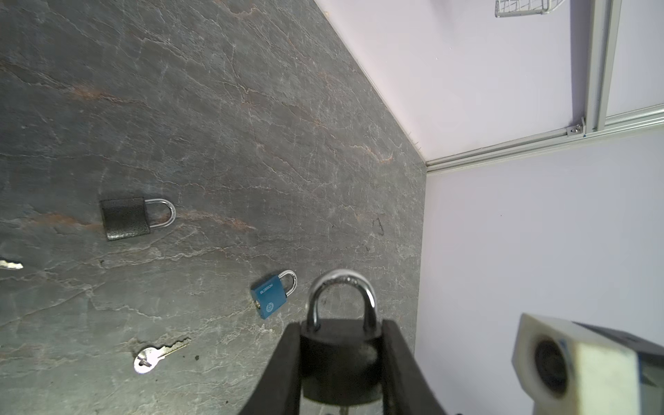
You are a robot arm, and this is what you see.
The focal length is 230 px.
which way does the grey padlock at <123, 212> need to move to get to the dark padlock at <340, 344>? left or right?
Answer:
Right
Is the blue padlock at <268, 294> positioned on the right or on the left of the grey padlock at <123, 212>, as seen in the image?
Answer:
Right
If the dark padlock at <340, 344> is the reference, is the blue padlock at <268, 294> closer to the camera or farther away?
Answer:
Farther
